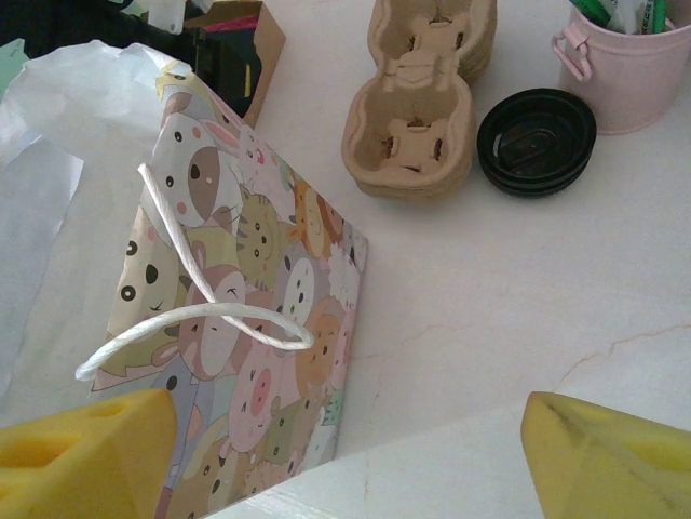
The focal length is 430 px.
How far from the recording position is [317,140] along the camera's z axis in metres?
0.48

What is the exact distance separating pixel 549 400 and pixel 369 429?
1.013ft

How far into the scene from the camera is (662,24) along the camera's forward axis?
0.853 ft

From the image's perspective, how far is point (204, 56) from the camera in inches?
15.90

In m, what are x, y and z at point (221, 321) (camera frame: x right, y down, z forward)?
(-0.057, 0.029, 0.201)

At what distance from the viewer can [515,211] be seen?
377mm

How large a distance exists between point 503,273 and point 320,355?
175 millimetres

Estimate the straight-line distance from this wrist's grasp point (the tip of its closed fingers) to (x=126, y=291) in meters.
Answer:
0.10

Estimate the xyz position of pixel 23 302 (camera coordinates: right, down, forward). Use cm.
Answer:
(-18.0, 2.4, 23.6)

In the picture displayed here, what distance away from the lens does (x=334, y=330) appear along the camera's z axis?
1.072 feet

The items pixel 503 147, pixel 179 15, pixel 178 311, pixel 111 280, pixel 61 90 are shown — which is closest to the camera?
pixel 178 311

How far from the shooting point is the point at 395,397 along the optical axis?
369 millimetres

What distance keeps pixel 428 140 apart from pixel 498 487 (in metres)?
0.29

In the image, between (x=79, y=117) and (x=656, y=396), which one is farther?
(x=656, y=396)

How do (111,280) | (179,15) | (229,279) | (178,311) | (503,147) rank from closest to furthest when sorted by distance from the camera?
1. (178,311)
2. (229,279)
3. (111,280)
4. (503,147)
5. (179,15)

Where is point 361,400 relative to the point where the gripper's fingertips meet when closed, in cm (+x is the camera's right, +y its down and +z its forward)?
(1.5, 9.2, 28.5)

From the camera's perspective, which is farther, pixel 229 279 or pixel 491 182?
pixel 491 182

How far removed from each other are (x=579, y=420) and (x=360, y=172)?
29.7 centimetres

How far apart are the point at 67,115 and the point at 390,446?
1.104ft

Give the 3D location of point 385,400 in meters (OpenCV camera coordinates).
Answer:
(0.037, 0.123, 0.371)

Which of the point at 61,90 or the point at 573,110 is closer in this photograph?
the point at 61,90

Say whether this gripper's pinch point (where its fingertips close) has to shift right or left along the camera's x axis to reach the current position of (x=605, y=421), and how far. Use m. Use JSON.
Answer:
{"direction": "right", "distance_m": 0.046}

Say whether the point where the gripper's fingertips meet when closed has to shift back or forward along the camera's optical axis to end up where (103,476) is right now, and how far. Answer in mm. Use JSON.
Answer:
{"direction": "back", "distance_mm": 25}

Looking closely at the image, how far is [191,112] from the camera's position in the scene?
0.617ft

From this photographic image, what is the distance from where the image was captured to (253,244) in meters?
0.23

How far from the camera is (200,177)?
0.19m

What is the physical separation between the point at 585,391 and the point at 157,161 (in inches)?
13.03
